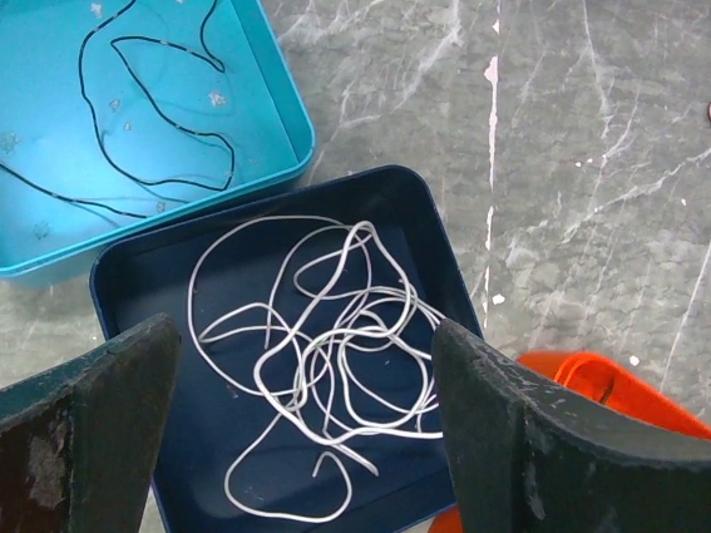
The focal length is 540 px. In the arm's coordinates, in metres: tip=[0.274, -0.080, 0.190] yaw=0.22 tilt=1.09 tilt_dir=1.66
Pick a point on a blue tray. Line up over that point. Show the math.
Blue tray: at (141, 274)
Spot straight below the gripper: (242, 345)
Offset right in the picture ≈ -0.060 m
Offset up in the picture ≈ 0.039 m
Picture right, in the arm's axes = (cos(yaw), sin(yaw)) = (cos(0.22), sin(0.22)) = (0.976, 0.218)
Picture up, in the arm's axes = (-sin(yaw), cos(yaw)) = (-0.218, 0.976)
Move = offset right × picture right + offset up × picture up = -0.060 × (0.976, 0.218) + 0.039 × (-0.218, 0.976) = (-0.067, 0.025) m
Target = tip + move = (0.274, -0.080) + (-0.067, 0.025) = (0.207, -0.055) m
Length of the move = √((-0.067)² + 0.025²) = 0.072 m
Lined up before the move (within 0.02 m)? 0.072 ≥ 0.02, so no
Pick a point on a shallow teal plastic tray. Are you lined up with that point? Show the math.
Shallow teal plastic tray: at (29, 238)
Spot straight below the gripper: (242, 345)
Offset right in the picture ≈ -0.122 m
Offset up in the picture ≈ 0.057 m
Picture right, in the arm's axes = (cos(yaw), sin(yaw)) = (cos(0.22), sin(0.22)) = (0.976, 0.218)
Picture up, in the arm's axes = (-sin(yaw), cos(yaw)) = (-0.218, 0.976)
Move = offset right × picture right + offset up × picture up = -0.122 × (0.976, 0.218) + 0.057 × (-0.218, 0.976) = (-0.131, 0.029) m
Target = tip + move = (0.274, -0.080) + (-0.131, 0.029) = (0.143, -0.051) m
Length of the move = √((-0.131)² + 0.029²) = 0.134 m
Lined up (within 0.02 m)? 0.134 ≥ 0.02, so no
